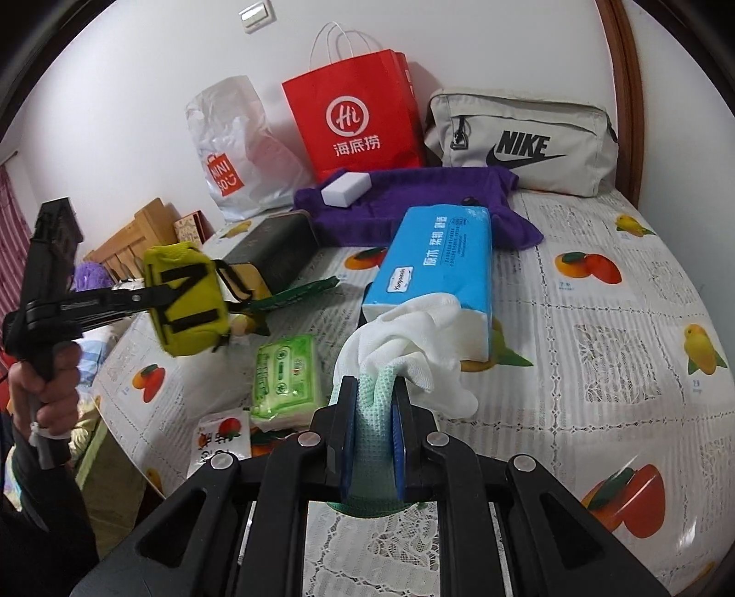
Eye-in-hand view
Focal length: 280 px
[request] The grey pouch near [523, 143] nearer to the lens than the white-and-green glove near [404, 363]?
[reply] No.
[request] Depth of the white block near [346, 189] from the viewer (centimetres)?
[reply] 43.2 cm.
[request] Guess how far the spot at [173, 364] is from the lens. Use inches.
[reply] 11.2 in.
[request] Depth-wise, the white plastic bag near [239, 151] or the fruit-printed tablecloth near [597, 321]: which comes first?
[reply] The fruit-printed tablecloth.
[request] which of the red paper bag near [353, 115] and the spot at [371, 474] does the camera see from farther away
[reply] The red paper bag near [353, 115].
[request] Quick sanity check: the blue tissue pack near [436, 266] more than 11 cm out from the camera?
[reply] Yes.
